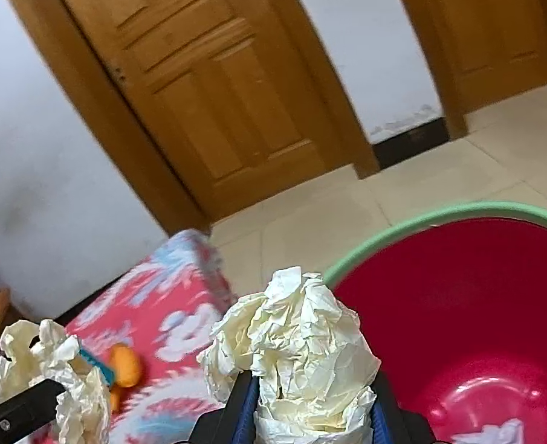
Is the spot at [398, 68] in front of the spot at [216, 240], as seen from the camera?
Yes
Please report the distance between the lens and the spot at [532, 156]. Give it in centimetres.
Approx. 114 cm
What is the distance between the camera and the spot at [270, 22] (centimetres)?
Approx. 145 cm
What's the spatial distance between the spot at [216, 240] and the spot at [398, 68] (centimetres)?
Approx. 114 cm
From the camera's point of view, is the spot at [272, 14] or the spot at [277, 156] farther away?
The spot at [277, 156]
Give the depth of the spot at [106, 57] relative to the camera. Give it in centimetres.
Approx. 155 cm
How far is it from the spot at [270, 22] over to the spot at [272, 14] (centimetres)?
Approx. 3 cm
